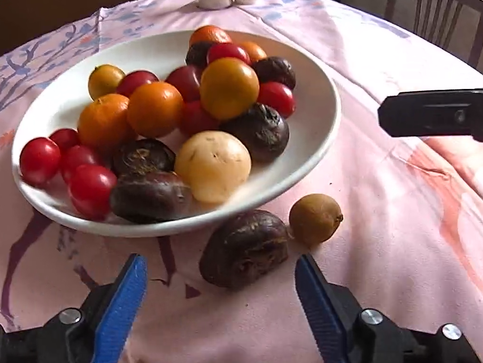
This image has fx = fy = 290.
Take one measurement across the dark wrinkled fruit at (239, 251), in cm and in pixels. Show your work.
True size ≈ 4.4 cm
Edge pixels: (201, 275), (284, 224)
Apparent size = √((284 − 201)² + (275 − 224)²) = 97 px
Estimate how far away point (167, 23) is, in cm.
43.3
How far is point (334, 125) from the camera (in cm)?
16.7
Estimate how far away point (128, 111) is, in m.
0.17
